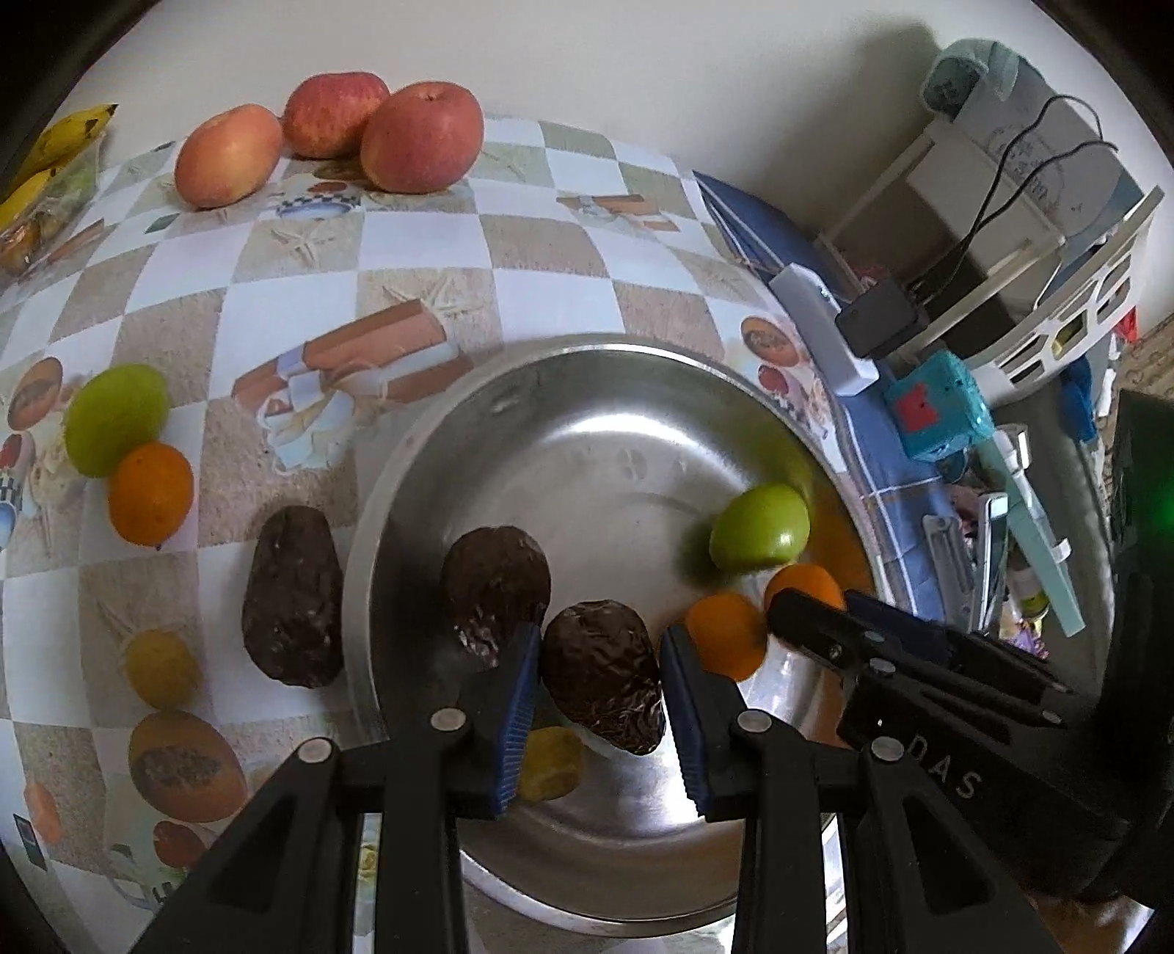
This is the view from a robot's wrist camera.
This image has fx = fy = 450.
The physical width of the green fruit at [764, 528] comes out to 3.3 centimeters.
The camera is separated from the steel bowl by 19.4 centimeters.
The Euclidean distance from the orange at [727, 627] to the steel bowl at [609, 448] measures 9.0 centimeters.
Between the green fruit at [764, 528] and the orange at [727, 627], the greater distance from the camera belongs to the green fruit.
